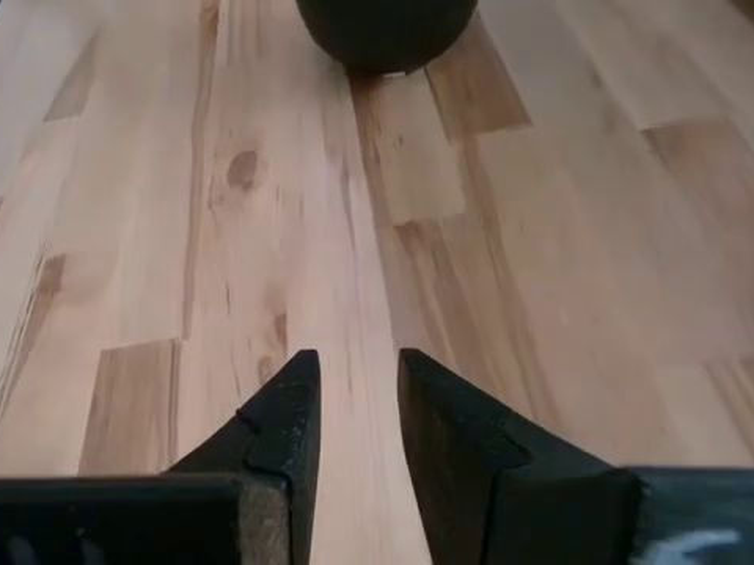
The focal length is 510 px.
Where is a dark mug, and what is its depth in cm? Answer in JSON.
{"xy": [384, 36], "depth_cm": 26.7}
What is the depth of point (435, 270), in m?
0.22
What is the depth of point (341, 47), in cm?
28.2
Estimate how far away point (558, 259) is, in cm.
21.4
